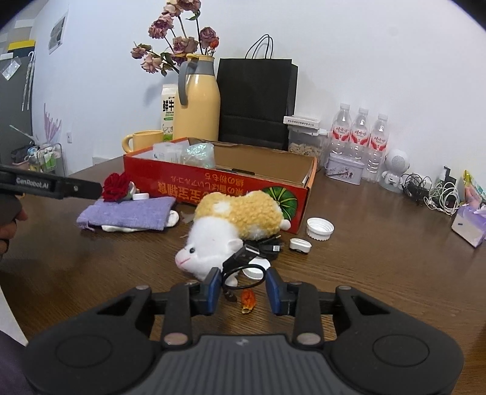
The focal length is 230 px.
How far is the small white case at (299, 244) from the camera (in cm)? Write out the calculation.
Real size ≈ 2.7 cm
Endpoints: (289, 242), (311, 248)
Size in pixels = √((311 − 289)² + (248 − 242)²) = 23 px
Distance = focal length × real size ÷ size in pixels = 230 × 2.7 ÷ 23 = 27.0 cm
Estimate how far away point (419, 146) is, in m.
0.550
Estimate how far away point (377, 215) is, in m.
0.412
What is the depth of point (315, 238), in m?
0.307
